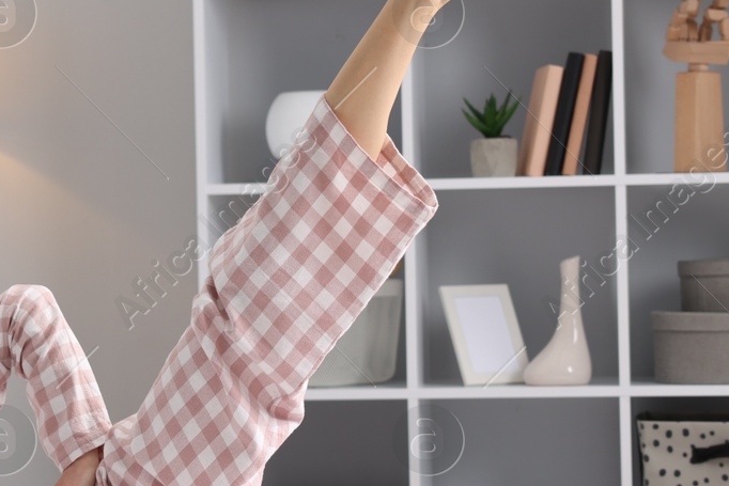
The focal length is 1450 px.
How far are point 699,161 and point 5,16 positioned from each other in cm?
141

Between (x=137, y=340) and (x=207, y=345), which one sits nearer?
(x=207, y=345)

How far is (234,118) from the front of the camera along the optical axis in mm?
2941

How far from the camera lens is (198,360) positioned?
152cm

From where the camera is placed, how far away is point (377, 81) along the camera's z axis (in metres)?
1.50

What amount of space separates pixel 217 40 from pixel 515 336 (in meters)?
0.80

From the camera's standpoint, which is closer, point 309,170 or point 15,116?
point 309,170

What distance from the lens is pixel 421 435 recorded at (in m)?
2.73

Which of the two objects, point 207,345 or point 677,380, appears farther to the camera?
point 677,380

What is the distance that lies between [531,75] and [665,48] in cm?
32

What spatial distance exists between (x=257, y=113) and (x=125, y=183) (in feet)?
1.00

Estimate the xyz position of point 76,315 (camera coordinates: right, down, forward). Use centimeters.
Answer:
(-59, 15, 295)

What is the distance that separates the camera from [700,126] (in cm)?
271

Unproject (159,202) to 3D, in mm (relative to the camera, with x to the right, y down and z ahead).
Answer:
(-420, -83, 2952)

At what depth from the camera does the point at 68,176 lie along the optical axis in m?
2.96

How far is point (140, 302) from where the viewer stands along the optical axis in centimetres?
294

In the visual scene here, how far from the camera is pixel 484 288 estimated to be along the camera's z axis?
9.16 ft

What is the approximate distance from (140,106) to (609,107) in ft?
3.07

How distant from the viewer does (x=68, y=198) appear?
2958 mm

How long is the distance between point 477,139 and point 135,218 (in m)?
0.71

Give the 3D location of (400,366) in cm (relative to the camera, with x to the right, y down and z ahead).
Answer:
(7, 25, 290)
